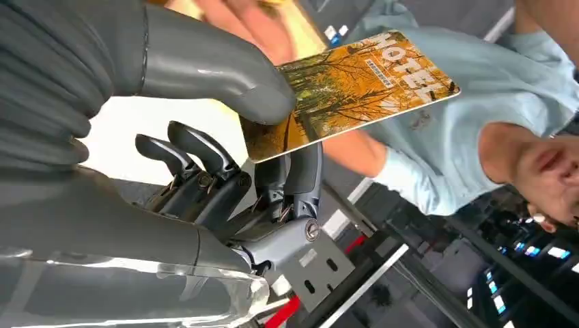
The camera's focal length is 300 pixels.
Does the camera see point (349, 23) from a shorter distance than point (326, 305)? Return a boolean.
Answer:
True
Does the camera see point (311, 45) from a shorter distance than point (95, 160)? Return a boolean.
Answer:
False
How far is point (220, 134) from where the picture was taken?
Answer:
That's 54.3 centimeters.
What's the distance between point (232, 130) and point (311, 45)?
Answer:
It comes to 21.4 centimeters.
What depth does the camera see point (232, 130) at?
Answer:
It's 55.8 centimeters away.
